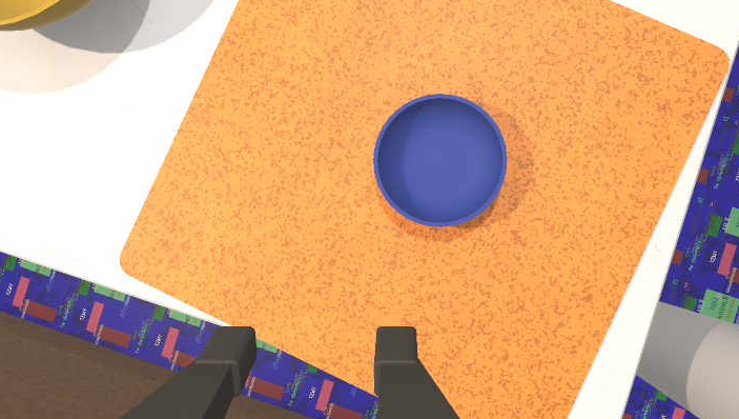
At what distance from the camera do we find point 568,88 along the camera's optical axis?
421 mm

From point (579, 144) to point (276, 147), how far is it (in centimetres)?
22.2

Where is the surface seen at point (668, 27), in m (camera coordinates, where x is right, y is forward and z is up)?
(0.215, 0.415, 0.131)

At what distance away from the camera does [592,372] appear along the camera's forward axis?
0.413 m

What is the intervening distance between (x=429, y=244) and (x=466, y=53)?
5.63 inches

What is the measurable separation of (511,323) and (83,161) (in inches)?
13.51

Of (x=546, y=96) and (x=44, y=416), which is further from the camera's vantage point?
(x=44, y=416)

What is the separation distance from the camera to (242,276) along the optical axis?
441mm

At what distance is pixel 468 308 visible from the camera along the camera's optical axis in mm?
422

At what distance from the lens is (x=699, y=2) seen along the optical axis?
0.415 metres

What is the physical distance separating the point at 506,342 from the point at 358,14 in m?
0.264

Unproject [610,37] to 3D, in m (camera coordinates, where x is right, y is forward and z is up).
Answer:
(0.175, 0.419, 0.125)

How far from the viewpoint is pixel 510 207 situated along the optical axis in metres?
0.422

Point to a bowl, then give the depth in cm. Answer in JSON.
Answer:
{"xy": [439, 160], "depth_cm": 42.5}

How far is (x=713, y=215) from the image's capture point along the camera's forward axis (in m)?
1.202

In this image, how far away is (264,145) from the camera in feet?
1.453
